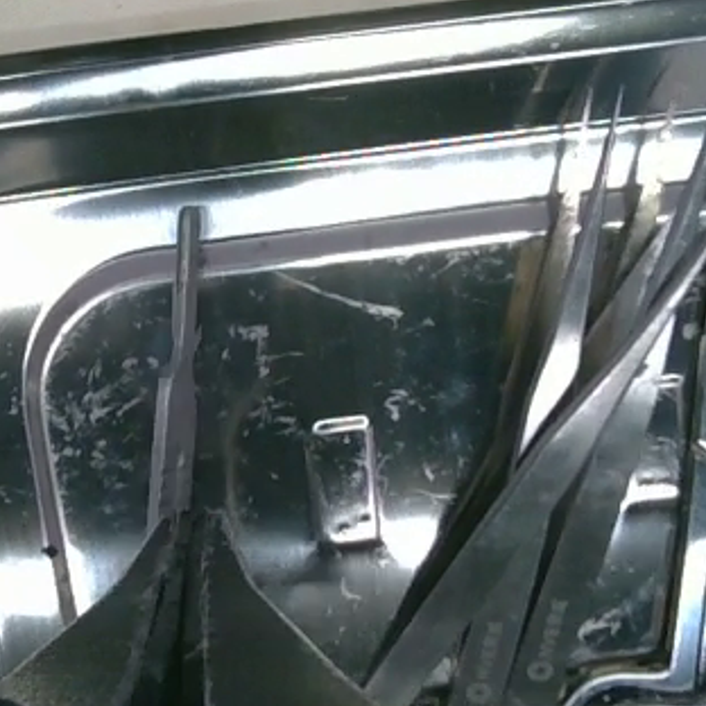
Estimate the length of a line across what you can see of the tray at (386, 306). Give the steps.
Physical size ≈ 9.9 cm
Opposite edges: (352, 19), (418, 563)
Size in the image = √((418 − 352)² + (563 − 19)²) = 548 px
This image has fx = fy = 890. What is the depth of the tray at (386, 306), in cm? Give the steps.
Distance = focal length × physical size ÷ size in the image = 890 × 9.9 ÷ 548 = 16.1 cm
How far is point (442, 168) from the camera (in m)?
0.158
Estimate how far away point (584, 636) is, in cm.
17.3
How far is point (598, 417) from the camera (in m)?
0.164
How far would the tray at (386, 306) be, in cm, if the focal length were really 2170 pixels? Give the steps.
Distance = focal length × physical size ÷ size in the image = 2170 × 9.9 ÷ 548 = 39.2 cm
